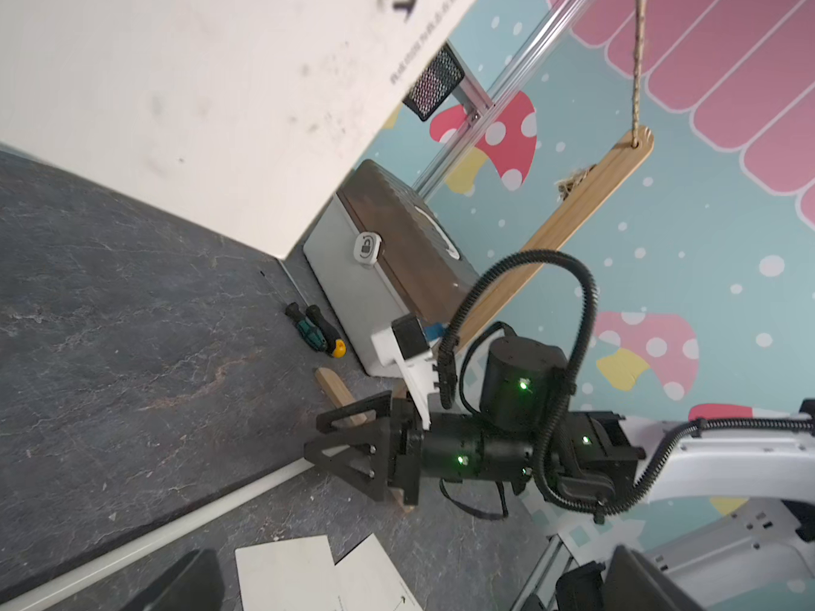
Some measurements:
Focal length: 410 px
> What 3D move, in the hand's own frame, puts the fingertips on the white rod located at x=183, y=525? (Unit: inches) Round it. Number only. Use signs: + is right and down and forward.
(-7, 7, 7)
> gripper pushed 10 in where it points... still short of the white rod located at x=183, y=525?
No
